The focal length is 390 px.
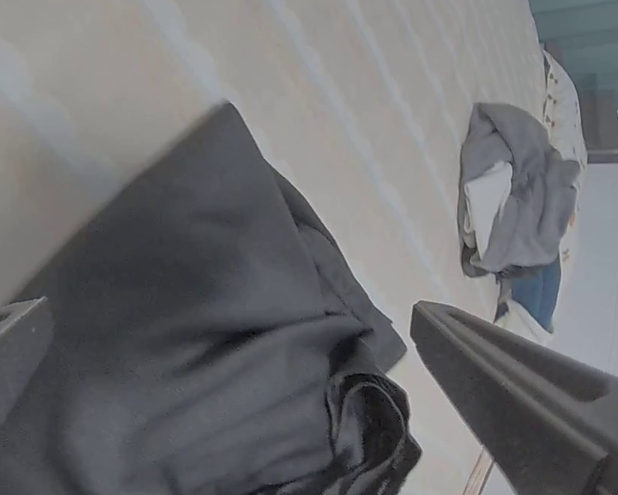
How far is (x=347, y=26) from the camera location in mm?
264

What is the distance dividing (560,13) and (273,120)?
5.455 ft

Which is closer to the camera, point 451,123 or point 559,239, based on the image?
point 451,123

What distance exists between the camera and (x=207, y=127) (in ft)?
0.569

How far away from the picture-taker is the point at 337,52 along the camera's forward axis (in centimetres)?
25.8

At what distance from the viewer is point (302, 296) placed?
238 mm

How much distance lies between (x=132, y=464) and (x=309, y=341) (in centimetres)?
12.2

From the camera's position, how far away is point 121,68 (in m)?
0.143

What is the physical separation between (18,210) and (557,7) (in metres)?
1.797

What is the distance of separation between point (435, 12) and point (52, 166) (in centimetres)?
43.6

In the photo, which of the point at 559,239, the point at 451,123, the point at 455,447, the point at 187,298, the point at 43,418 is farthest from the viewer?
the point at 455,447

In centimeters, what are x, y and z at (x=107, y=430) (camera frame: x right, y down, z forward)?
(-8.6, 8.9, 16.4)

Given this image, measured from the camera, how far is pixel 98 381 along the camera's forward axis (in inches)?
6.12

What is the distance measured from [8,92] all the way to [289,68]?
164 millimetres

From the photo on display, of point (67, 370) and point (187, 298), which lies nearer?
point (67, 370)

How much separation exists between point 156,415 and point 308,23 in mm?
247

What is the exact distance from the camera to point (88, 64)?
0.131 meters

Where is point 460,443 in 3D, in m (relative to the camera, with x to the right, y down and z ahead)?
(0.291, 0.380, 0.738)

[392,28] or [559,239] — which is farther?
[559,239]

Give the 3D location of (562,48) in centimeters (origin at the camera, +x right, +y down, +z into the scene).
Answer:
(111.9, -74.2, 139.6)

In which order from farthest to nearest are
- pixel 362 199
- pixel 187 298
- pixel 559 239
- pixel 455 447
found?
pixel 455 447, pixel 559 239, pixel 362 199, pixel 187 298

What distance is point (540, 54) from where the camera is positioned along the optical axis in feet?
3.556

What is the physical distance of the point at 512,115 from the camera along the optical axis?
0.505 m
